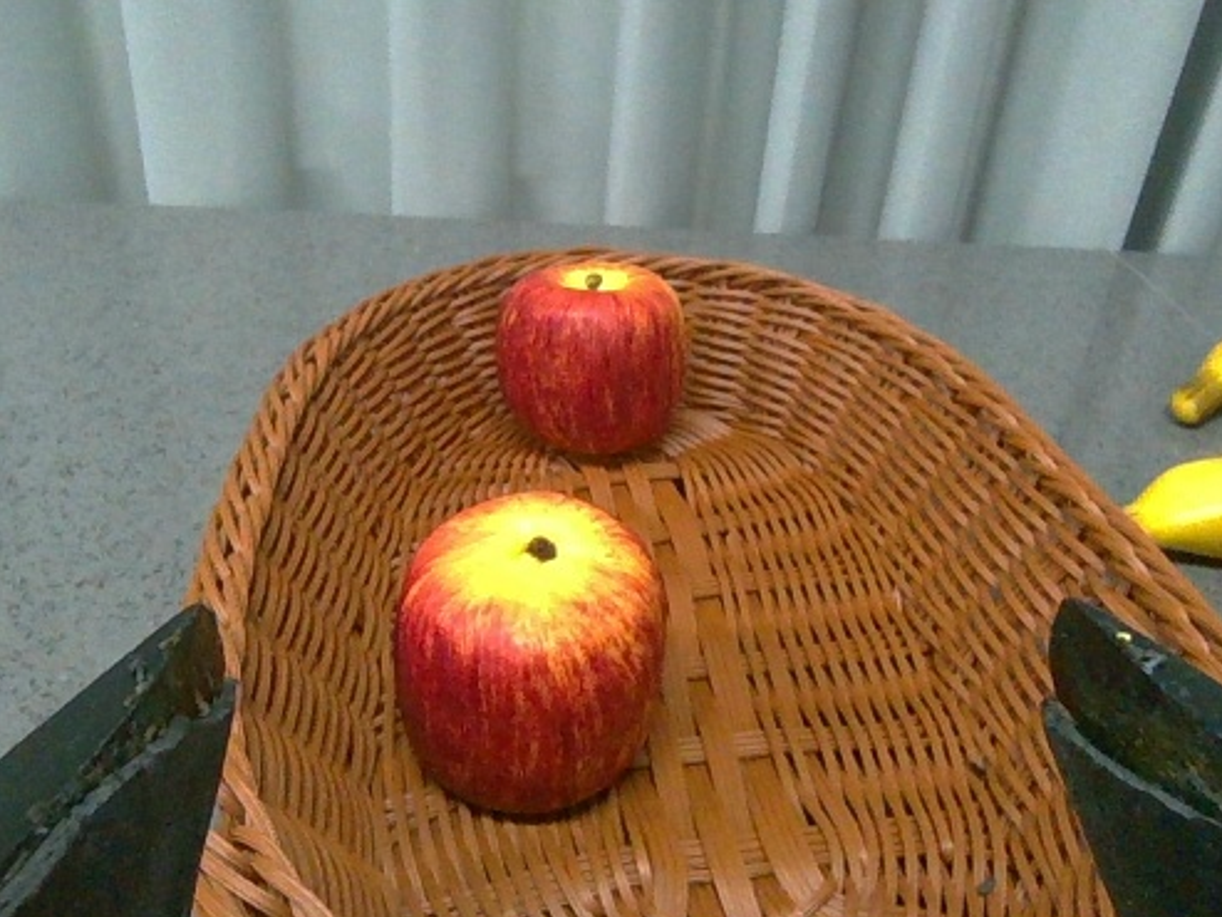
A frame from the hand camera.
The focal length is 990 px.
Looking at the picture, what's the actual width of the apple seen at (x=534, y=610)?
6.3 cm

